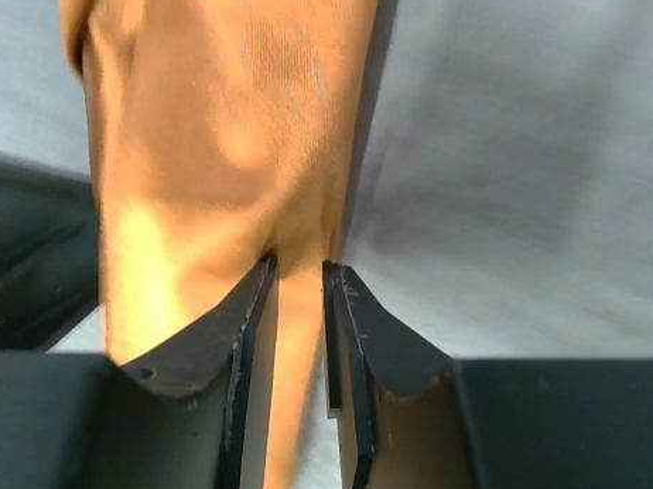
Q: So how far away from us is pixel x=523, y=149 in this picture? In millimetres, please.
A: 123mm.
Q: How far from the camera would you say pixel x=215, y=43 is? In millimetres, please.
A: 133mm.
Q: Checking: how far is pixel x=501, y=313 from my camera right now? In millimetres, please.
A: 142mm.
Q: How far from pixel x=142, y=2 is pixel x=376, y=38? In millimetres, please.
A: 64mm.
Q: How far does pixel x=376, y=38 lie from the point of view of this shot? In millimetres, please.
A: 130mm.
